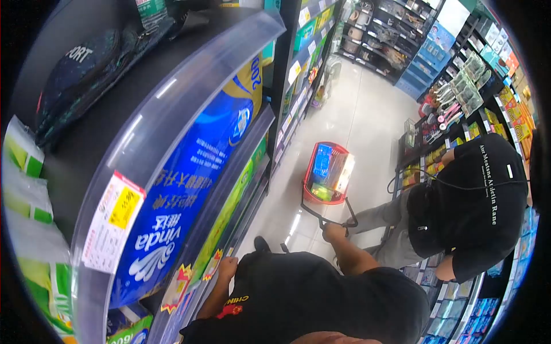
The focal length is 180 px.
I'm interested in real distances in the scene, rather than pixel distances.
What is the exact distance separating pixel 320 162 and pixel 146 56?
1.166 meters

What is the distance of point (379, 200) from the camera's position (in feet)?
5.207

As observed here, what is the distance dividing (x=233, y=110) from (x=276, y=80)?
15.5 centimetres

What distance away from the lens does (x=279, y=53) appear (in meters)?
0.315

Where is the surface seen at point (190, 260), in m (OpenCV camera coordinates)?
(-0.184, 0.199, 0.324)

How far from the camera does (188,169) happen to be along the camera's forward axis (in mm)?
250

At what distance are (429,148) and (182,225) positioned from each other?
1.842 meters

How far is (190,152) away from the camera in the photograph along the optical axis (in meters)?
0.239

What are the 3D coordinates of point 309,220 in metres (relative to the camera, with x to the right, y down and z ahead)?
(0.340, 0.482, 1.624)

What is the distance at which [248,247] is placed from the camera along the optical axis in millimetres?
1296

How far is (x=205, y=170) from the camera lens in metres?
0.309

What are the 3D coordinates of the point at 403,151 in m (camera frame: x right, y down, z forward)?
(1.474, -0.209, 1.625)

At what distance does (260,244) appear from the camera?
1.300 m

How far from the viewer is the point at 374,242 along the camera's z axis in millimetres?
1453

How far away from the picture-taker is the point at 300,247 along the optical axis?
1.415 metres
